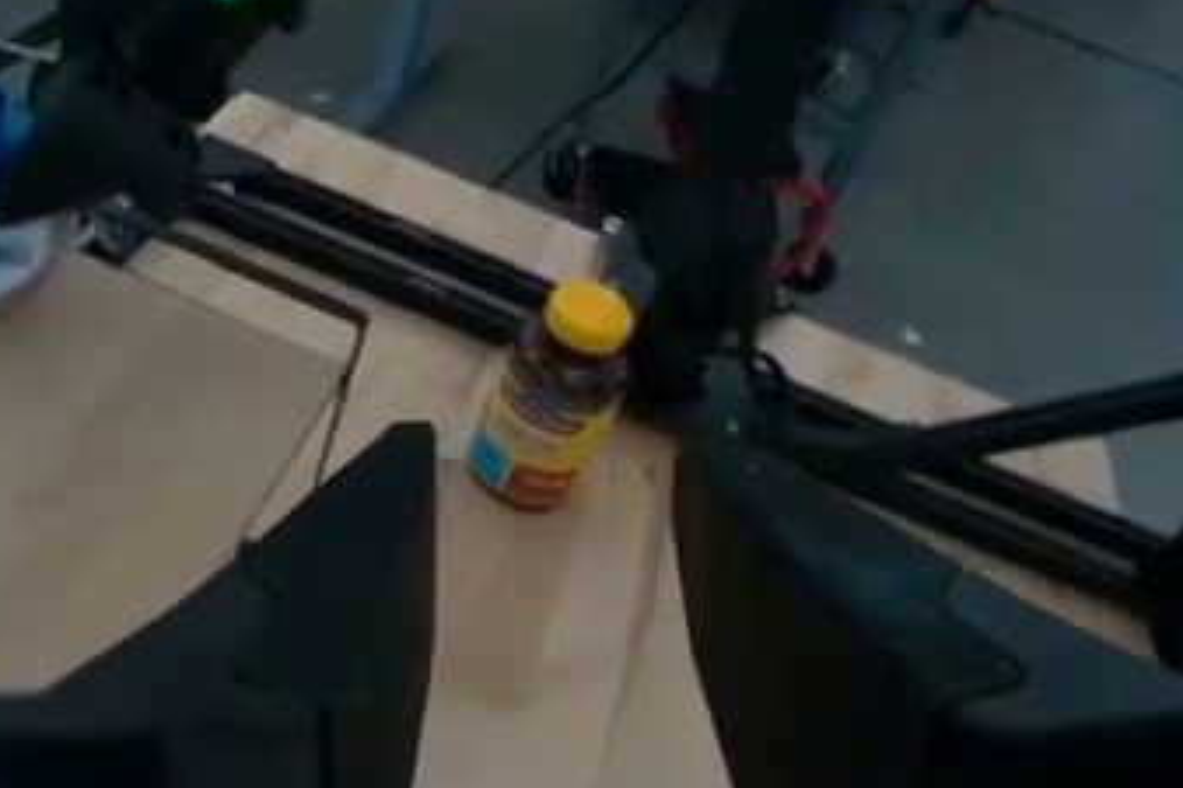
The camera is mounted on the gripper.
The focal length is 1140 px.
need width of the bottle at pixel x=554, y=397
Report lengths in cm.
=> ~6.7 cm
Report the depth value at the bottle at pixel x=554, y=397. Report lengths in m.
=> ~0.634 m
